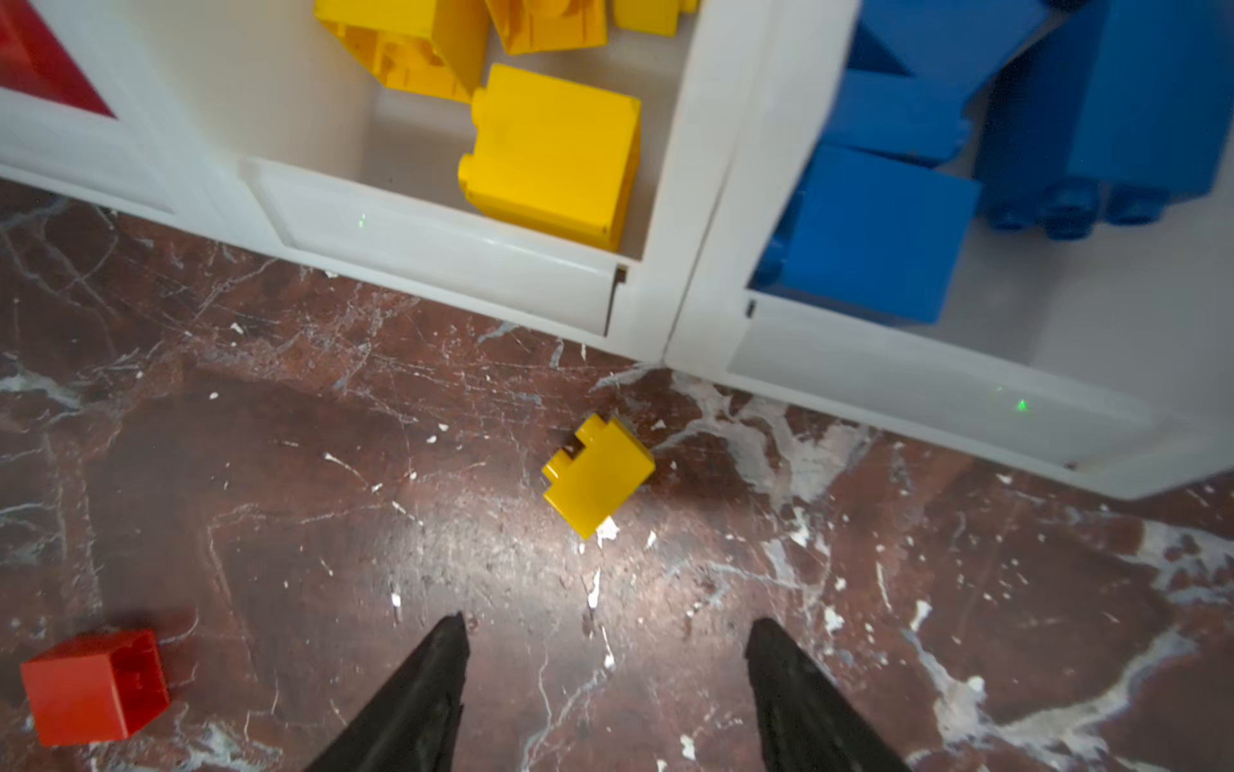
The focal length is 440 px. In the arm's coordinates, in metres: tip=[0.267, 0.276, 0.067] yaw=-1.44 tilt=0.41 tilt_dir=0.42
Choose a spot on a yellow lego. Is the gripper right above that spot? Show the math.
Yellow lego: at (598, 478)
Where the gripper would land: (618, 529)
Gap right in the picture ≈ -0.004 m
Gap up in the picture ≈ 0.021 m
Picture right, in the arm's axes = (cos(yaw), sin(yaw)) = (cos(-1.44), sin(-1.44)) = (0.130, -0.991)
Picture up, in the arm's axes = (-sin(yaw), cos(yaw)) = (0.991, 0.130)
Move = gap right × picture right + gap up × picture up = -0.004 × (0.130, -0.991) + 0.021 × (0.991, 0.130) = (0.020, 0.007) m
Target = tip + move = (0.267, 0.276) + (0.020, 0.007) = (0.287, 0.283) m
Length of the move = √(0.020² + 0.007²) = 0.021 m
Lined up (within 0.02 m)? 0.021 ≥ 0.02, so no
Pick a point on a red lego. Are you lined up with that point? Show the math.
Red lego: at (96, 684)
Where the gripper would land: (618, 529)
Gap right in the picture ≈ -0.191 m
Gap up in the picture ≈ -0.056 m
Picture right, in the arm's axes = (cos(yaw), sin(yaw)) = (cos(-1.44), sin(-1.44)) = (0.130, -0.991)
Picture up, in the arm's axes = (-sin(yaw), cos(yaw)) = (0.991, 0.130)
Move = gap right × picture right + gap up × picture up = -0.191 × (0.130, -0.991) + (-0.056) × (0.991, 0.130) = (-0.080, 0.182) m
Target = tip + move = (0.267, 0.276) + (-0.080, 0.182) = (0.187, 0.458) m
Length of the move = √((-0.080)² + 0.182²) = 0.199 m
Lined up (within 0.02 m)? 0.199 ≥ 0.02, so no
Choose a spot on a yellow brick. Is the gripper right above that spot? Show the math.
Yellow brick: at (576, 30)
Where the gripper would land: (618, 529)
Gap right in the picture ≈ -0.010 m
Gap up in the picture ≈ 0.145 m
Picture right, in the arm's axes = (cos(yaw), sin(yaw)) = (cos(-1.44), sin(-1.44)) = (0.130, -0.991)
Picture up, in the arm's axes = (-sin(yaw), cos(yaw)) = (0.991, 0.130)
Move = gap right × picture right + gap up × picture up = -0.010 × (0.130, -0.991) + 0.145 × (0.991, 0.130) = (0.142, 0.029) m
Target = tip + move = (0.267, 0.276) + (0.142, 0.029) = (0.409, 0.305) m
Length of the move = √(0.142² + 0.029²) = 0.145 m
Lined up (within 0.02 m)? 0.145 ≥ 0.02, so no
